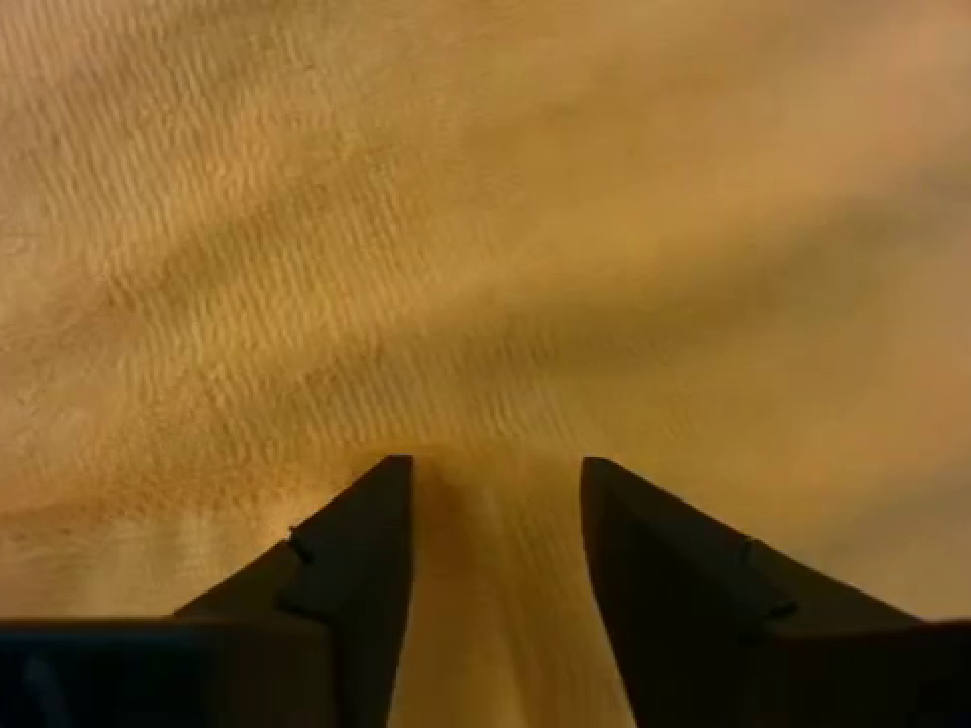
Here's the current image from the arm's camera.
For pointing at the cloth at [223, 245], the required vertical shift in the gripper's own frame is up.
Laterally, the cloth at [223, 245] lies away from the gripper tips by 4.6 centimeters to the left.
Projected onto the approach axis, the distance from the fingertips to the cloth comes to 1.4 centimeters.
